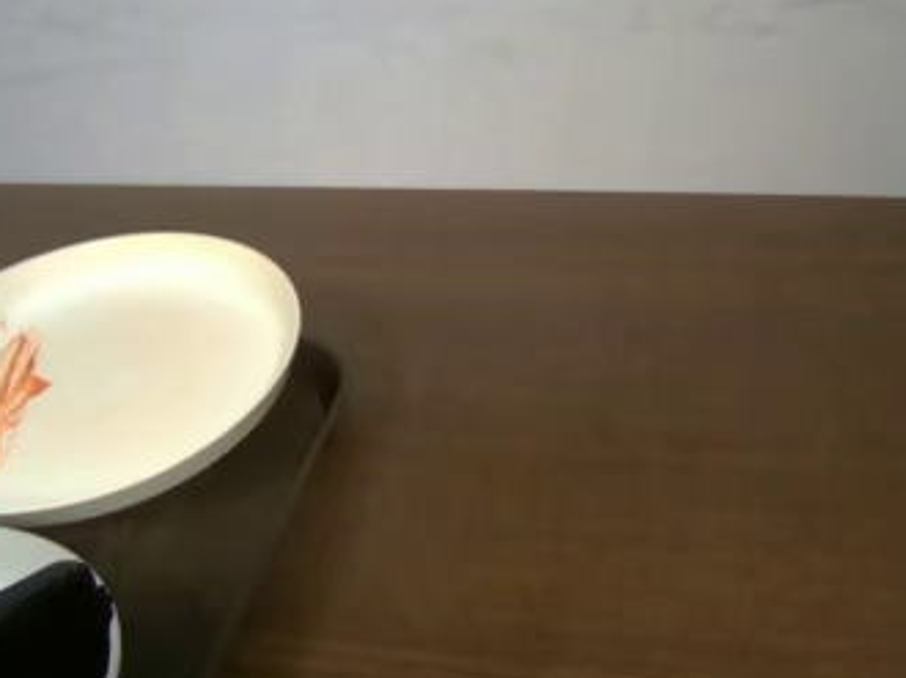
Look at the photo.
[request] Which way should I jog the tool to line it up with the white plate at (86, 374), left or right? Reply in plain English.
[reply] The side of the gripper that the white plate at (86, 374) is on is the left.
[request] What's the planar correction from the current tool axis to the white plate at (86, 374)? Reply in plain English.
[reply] Aligning the claw with the white plate at (86, 374) in the tool frame takes 20.7 cm to the left and 13.9 cm down.
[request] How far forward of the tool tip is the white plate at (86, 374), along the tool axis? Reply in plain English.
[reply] Ignoring sideways offset, the white plate at (86, 374) is ahead of the fingertips along the gripper's axis by 28.5 cm.
